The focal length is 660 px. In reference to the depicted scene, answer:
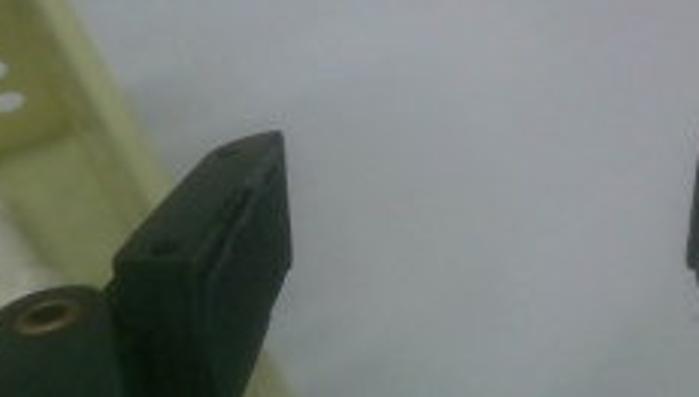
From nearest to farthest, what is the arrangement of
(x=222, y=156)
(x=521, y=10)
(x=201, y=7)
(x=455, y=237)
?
(x=222, y=156)
(x=455, y=237)
(x=201, y=7)
(x=521, y=10)

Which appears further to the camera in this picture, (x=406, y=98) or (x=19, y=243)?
(x=406, y=98)

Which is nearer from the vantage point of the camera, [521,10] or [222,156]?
[222,156]

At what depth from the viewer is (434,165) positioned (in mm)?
244

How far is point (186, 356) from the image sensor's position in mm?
73

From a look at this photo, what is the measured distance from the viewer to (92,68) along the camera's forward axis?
0.148m

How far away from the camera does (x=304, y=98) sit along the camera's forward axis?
0.248 meters

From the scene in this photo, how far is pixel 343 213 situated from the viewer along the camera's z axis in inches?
9.14

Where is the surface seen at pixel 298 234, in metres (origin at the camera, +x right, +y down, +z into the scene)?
(-0.017, 0.012, 0.227)

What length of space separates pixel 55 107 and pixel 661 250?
21.8cm

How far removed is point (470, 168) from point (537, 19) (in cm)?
8.3

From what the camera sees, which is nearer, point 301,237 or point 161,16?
point 301,237

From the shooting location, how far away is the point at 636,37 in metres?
0.283

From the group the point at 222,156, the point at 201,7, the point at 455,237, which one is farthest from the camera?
the point at 201,7

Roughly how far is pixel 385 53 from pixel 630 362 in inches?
5.79

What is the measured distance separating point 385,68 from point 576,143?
83 millimetres

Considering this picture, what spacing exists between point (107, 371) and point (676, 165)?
0.824 ft

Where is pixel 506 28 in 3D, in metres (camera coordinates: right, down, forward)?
(0.068, -0.073, 0.274)

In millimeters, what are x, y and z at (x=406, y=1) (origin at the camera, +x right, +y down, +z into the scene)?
(25, -84, 272)

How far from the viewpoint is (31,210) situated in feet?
0.712

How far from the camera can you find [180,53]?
249 millimetres

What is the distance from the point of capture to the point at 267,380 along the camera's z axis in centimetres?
12.8
